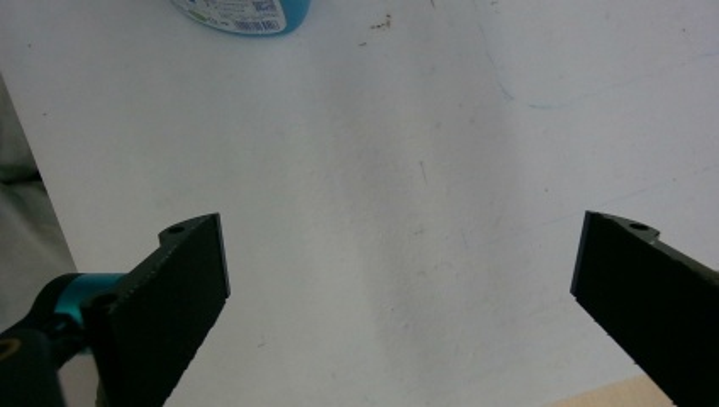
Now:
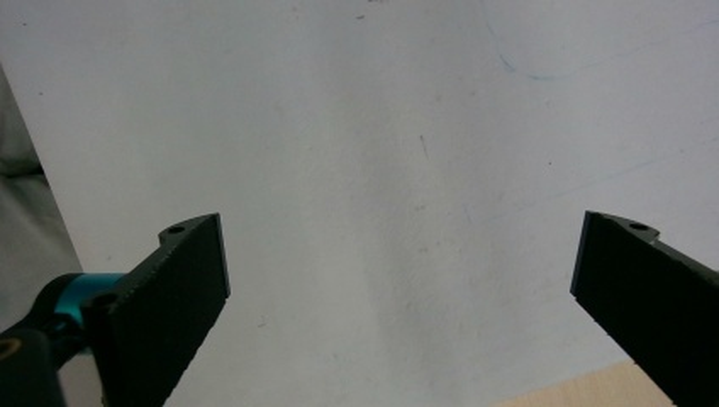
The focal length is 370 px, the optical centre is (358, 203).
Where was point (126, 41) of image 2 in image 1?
[130, 63]
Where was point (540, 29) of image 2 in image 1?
[538, 59]
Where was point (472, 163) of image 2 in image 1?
[470, 189]
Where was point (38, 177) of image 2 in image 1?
[35, 183]
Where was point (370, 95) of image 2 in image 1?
[371, 121]
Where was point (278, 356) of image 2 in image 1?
[277, 375]
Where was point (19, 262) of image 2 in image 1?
[18, 273]
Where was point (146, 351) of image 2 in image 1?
on the gripper
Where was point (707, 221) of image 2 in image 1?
[697, 248]
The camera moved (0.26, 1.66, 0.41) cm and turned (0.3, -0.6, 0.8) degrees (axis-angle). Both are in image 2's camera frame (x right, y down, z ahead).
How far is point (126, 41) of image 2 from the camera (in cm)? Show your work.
Same point in image 1: (130, 63)
Lens distortion: small
Corrected for the turn = (130, 63) rotated by (-0.3, 0.6, -0.8) degrees = (134, 69)
Parallax in y = 69 - 41 = 28 px
Pixels from centre = 69 - 203 = -134 px
Depth = (focal length × move down - pixels from centre × move ahead) / parallax = (370 × 1.66 - (-134) × 0.41) / 28 = (614.2 - (-54.94)) / 28 = 669.14 / 28 = 23.9 cm
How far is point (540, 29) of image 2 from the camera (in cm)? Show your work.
Same point in image 1: (538, 59)
Lens distortion: small
Corrected for the turn = (538, 59) rotated by (-0.3, 0.6, -0.8) degrees = (540, 58)
Parallax in y = 58 - 29 = 29 px
Pixels from centre = 58 - 203 = -145 px
Depth = (focal length × move down - pixels from centre × move ahead) / parallax = (370 × 1.66 - (-145) × 0.41) / 29 = (614.2 - (-59.45)) / 29 = 673.65 / 29 = 23.2 cm
